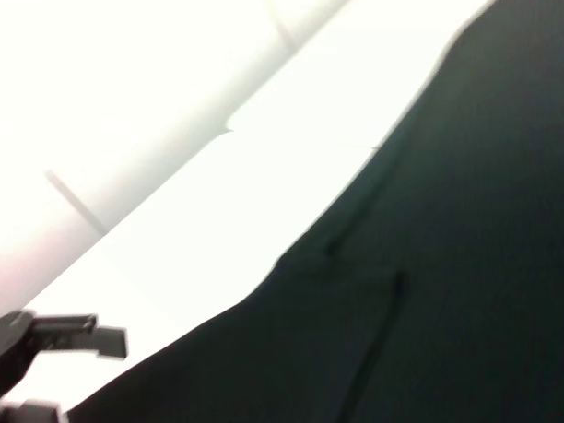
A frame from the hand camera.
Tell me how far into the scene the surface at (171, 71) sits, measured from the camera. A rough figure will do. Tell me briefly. The camera sees the surface at (171, 71) at a depth of 73cm.
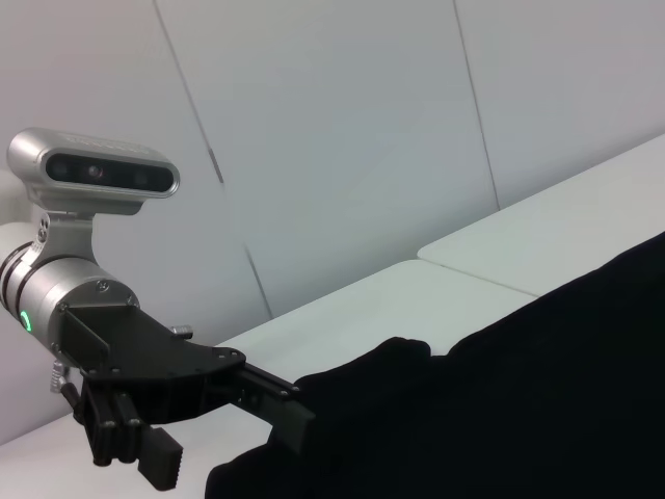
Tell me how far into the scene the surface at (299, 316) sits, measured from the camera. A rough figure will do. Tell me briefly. The camera sees the surface at (299, 316) at a depth of 77cm.
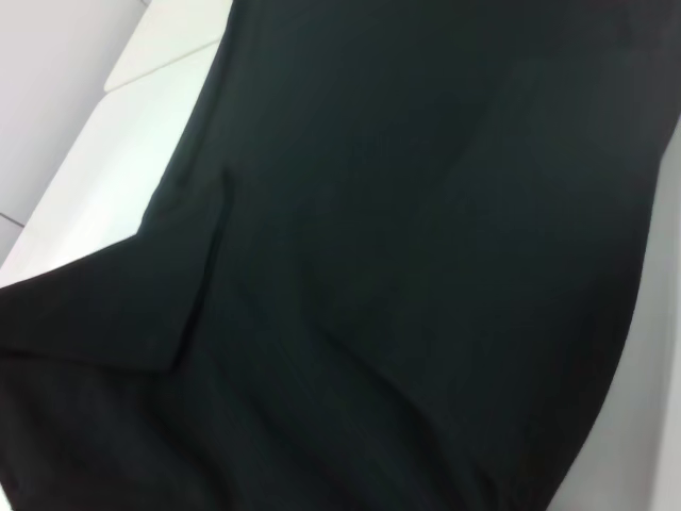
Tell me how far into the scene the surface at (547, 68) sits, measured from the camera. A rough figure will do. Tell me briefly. The camera sees the surface at (547, 68) at a depth of 34cm.
